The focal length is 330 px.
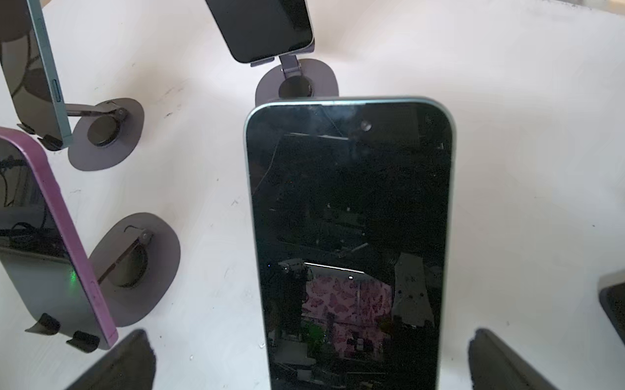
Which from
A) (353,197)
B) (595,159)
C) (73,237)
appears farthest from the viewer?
(595,159)

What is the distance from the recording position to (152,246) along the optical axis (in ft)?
0.954

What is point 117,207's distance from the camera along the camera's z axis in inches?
12.28

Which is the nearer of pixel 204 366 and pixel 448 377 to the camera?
pixel 448 377

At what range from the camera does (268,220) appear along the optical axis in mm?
129

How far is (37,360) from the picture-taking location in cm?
27.5

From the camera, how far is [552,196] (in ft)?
0.810

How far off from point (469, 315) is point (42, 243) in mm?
263

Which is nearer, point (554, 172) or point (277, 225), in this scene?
point (277, 225)

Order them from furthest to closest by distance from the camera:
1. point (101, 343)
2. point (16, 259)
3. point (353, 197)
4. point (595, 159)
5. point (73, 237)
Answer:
point (595, 159)
point (101, 343)
point (16, 259)
point (73, 237)
point (353, 197)

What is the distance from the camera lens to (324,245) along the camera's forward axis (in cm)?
12.8

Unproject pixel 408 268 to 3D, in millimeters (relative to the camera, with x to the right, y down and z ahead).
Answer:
(35, 24, 125)

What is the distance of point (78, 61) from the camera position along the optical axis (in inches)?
15.66

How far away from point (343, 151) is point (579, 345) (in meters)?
0.211

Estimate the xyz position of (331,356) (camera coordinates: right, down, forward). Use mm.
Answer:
(8, 64, 150)

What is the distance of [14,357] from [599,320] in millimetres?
425

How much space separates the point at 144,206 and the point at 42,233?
0.126 meters

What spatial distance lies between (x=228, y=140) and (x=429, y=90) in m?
0.193

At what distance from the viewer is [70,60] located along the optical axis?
1.319 ft

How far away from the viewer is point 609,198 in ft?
0.786

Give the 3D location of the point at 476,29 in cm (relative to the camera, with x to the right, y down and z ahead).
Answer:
(16.0, -15.2, 30.9)

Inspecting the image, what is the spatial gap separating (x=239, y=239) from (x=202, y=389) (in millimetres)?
100

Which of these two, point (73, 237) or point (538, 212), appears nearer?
point (73, 237)
